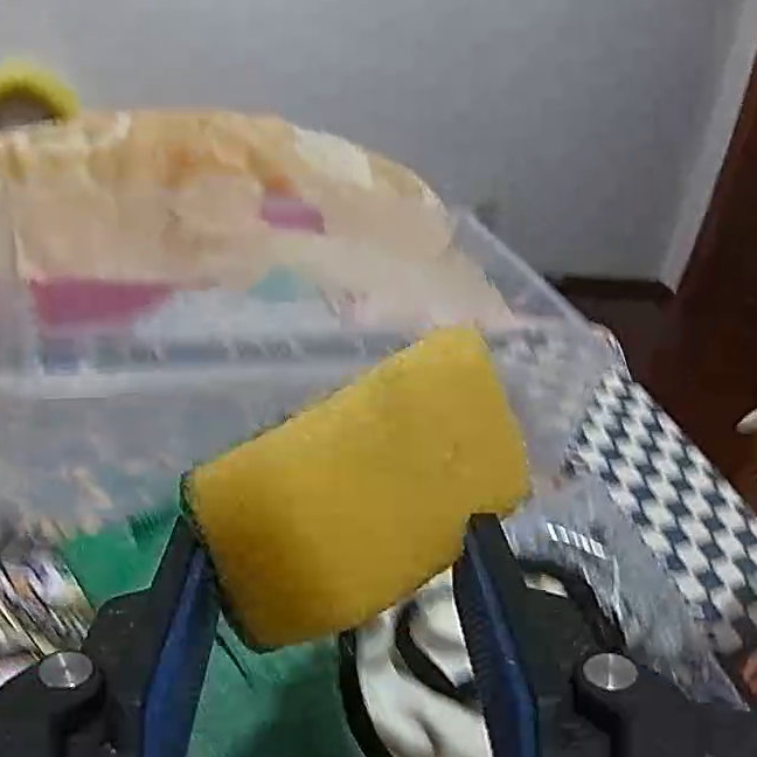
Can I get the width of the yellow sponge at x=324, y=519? 3.4 centimeters, roughly.
